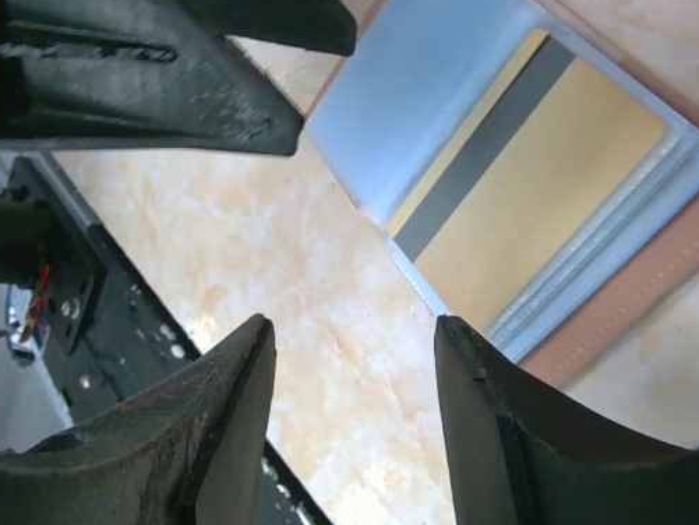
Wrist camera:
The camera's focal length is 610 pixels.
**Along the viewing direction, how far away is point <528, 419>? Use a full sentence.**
Point <528, 419> lies at roughly 8.2 cm from the camera.

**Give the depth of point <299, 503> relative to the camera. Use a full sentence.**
The camera is separated from point <299, 503> by 26.6 cm.

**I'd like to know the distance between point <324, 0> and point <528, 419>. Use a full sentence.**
The estimated distance from point <528, 419> to point <324, 0> is 17.0 cm.

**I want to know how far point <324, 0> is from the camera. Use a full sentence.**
The range from the camera to point <324, 0> is 20.6 cm.

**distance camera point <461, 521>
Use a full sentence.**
Point <461, 521> is at a depth of 11.4 cm.

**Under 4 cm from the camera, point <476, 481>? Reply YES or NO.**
NO

